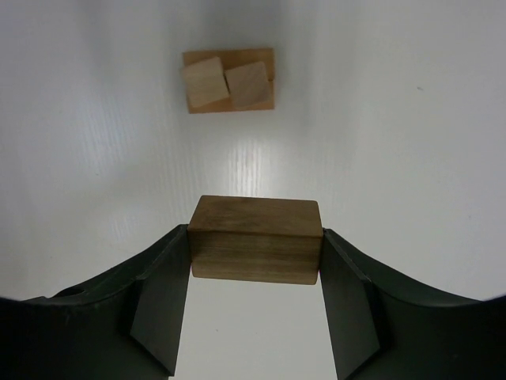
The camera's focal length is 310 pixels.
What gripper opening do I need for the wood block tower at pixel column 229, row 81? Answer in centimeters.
4.9 cm
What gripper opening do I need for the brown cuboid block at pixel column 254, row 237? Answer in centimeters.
3.9 cm
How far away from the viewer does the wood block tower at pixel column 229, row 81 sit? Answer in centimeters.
23.5 cm
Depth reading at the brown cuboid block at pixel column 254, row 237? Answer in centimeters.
13.5 cm
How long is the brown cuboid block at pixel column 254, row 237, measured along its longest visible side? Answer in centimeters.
5.8 cm
